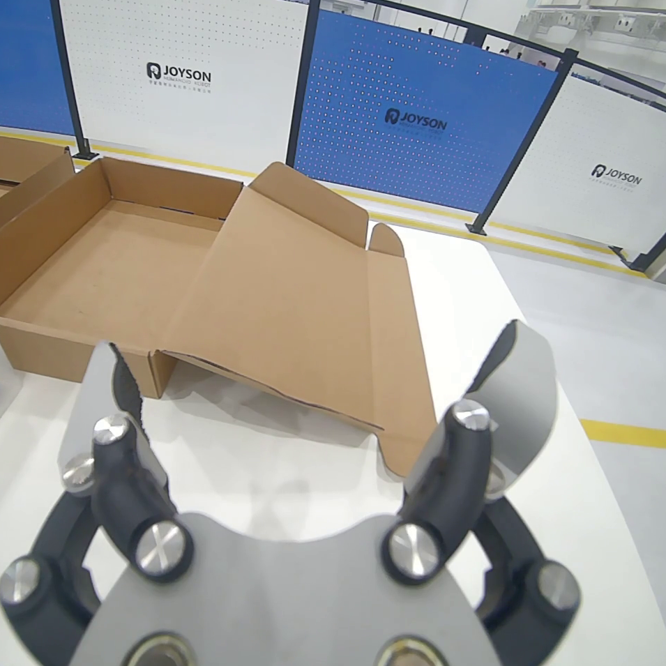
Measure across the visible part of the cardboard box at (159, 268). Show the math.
Physical size: about 48.2 cm
Edges: (5, 226), (420, 341)
Size in pixels = sqrt((420 - 5)^2 + (341 - 226)^2) = 431 px
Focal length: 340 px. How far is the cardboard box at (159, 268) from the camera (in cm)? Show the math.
Depth = focal length * physical size / size in pixels = 340 * 48.2 / 431 = 38.0 cm
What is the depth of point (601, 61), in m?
2.39
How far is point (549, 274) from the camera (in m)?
2.21
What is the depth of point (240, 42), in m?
1.88
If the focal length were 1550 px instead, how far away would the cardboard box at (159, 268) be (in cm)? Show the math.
Depth = focal length * physical size / size in pixels = 1550 * 48.2 / 431 = 173.3 cm
